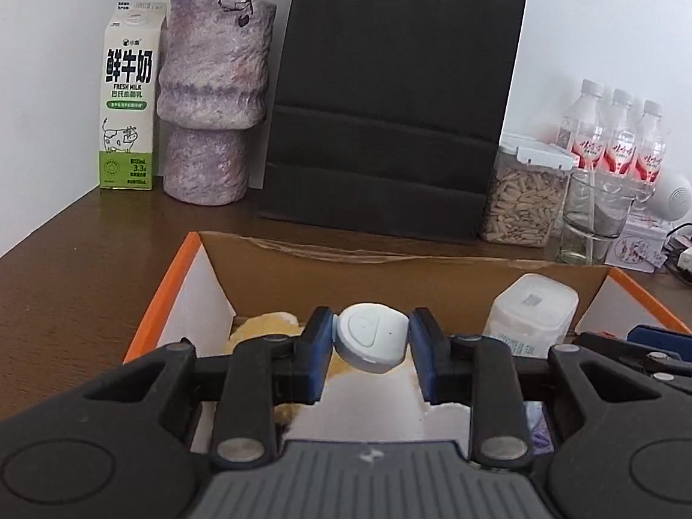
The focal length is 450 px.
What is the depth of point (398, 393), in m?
0.175
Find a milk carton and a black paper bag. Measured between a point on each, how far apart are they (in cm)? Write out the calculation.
Milk carton: at (128, 86), depth ≈ 45.8 cm
Black paper bag: at (398, 56), depth ≈ 45.8 cm
Difference in the image plane ≈ 31.5 cm
Depth difference = 45.8 - 45.8 = 0.0 cm
Distance = sqrt(difference in the image plane^2 + depth difference^2) = sqrt(31.5^2 + 0.0^2) = 31.5 cm
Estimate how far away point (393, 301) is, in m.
0.309
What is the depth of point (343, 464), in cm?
5.6
